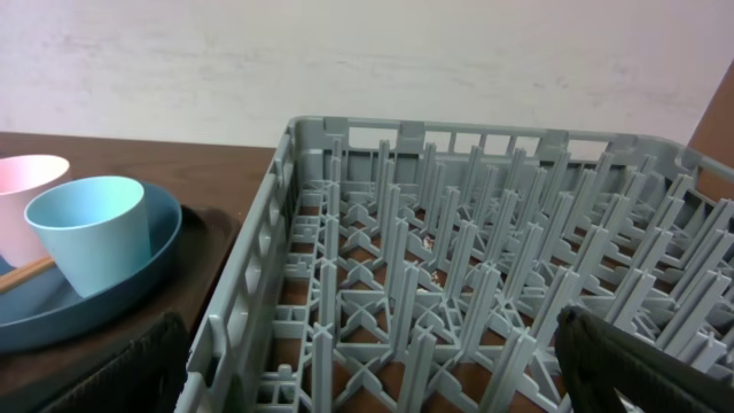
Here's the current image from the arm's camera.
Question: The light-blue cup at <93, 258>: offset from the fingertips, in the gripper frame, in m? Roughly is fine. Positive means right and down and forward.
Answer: -0.20, 0.08, 0.16

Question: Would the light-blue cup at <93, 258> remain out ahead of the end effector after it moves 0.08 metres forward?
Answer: yes

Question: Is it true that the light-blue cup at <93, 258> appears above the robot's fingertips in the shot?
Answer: yes

